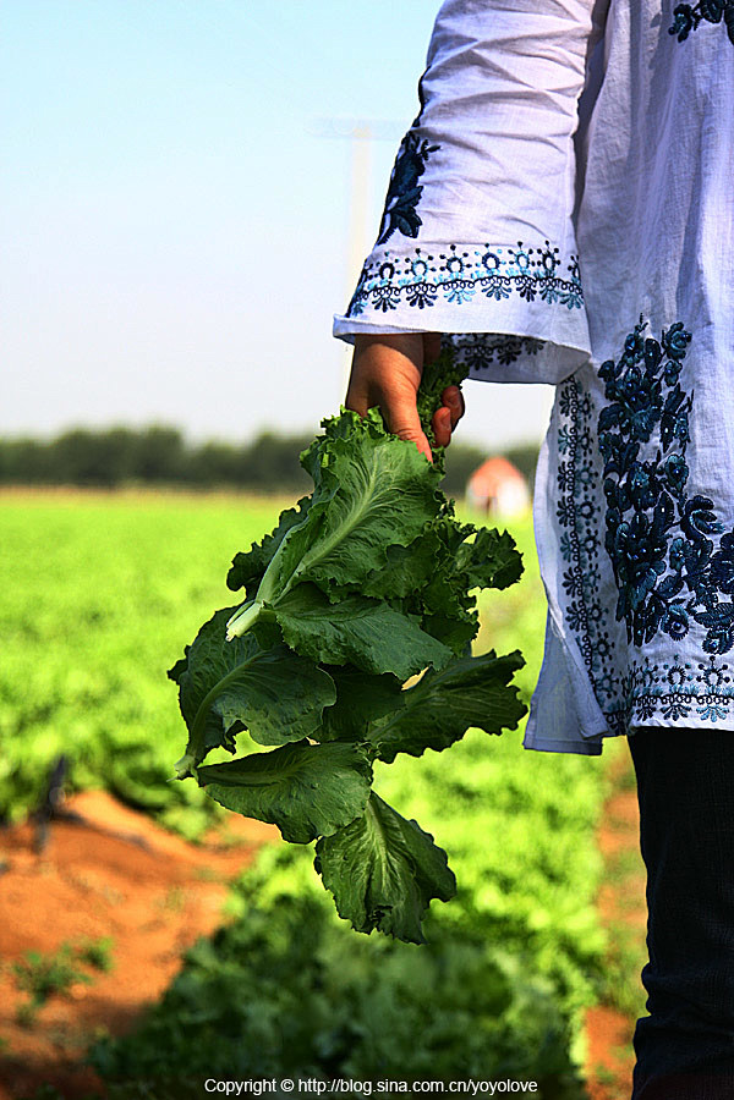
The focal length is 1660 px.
Prompt: Can you tell how far the embroidered sleeve cuff at (478, 304) is from the camera?
[A] 120.6 centimeters
[B] 219.2 centimeters
Response: A

Prompt: Find the distance between the surface at (682, 742) and the camera.
[A] 111.5 centimeters
[B] 238.2 centimeters
[C] 509.0 centimeters
[D] 52.2 centimeters
Response: A

Prompt: Please determine how far apart the embroidered sleeve cuff at (478, 304) and the surface at (727, 818) are.
[A] 40.3 centimeters
[B] 23.2 centimeters
Response: A

